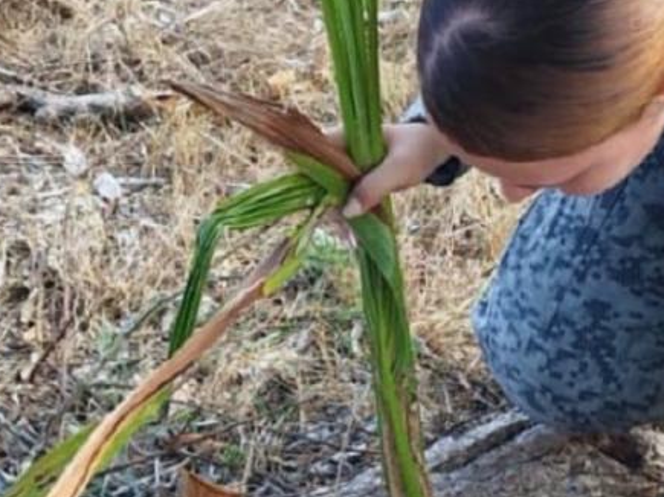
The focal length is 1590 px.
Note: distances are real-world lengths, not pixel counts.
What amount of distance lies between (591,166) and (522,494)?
0.60m

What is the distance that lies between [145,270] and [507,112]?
0.95 m

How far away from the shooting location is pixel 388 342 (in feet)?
4.27

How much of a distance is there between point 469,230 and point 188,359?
0.94 m

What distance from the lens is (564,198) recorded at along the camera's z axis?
1.64 meters

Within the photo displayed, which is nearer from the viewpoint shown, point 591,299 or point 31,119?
point 591,299

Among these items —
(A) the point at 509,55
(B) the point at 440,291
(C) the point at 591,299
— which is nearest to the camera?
(A) the point at 509,55

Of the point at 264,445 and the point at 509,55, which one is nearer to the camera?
the point at 509,55

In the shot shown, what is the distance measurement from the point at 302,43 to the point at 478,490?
0.91m

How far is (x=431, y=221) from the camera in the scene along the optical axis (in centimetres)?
203

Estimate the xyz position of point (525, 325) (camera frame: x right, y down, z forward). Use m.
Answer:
(0.20, 0.08, 1.64)

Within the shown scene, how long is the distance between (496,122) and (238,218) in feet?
0.76

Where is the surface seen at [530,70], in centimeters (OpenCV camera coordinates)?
(13, -11, 100)

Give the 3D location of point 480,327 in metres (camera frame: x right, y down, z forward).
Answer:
(0.16, 0.09, 1.73)

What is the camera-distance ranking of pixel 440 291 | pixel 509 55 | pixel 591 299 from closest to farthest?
pixel 509 55
pixel 591 299
pixel 440 291

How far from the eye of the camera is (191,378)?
1782 millimetres

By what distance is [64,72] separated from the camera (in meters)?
2.23

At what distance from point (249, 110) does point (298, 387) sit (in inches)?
26.6

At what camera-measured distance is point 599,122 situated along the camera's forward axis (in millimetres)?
1035

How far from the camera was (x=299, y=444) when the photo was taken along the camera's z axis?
1728mm

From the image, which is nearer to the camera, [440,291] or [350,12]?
[350,12]

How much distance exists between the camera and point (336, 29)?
1.15m

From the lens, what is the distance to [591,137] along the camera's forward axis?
3.43ft
